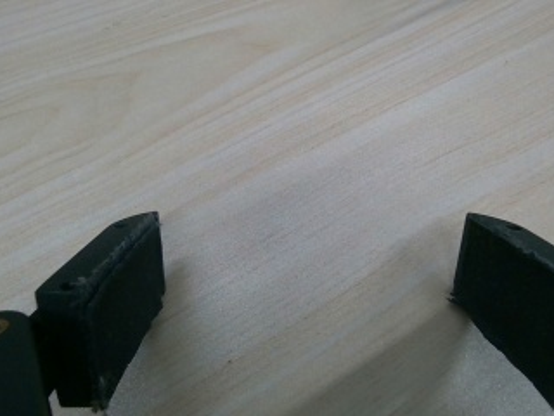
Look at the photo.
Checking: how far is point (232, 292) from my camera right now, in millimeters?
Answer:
Approximately 114 mm.
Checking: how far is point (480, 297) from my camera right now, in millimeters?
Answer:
Approximately 86 mm.
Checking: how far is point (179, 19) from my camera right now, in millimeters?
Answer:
Approximately 168 mm.
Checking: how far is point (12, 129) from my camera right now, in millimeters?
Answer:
Approximately 143 mm.
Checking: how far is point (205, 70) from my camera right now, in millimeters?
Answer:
Approximately 154 mm.
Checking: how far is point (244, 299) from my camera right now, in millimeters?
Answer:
Approximately 113 mm.
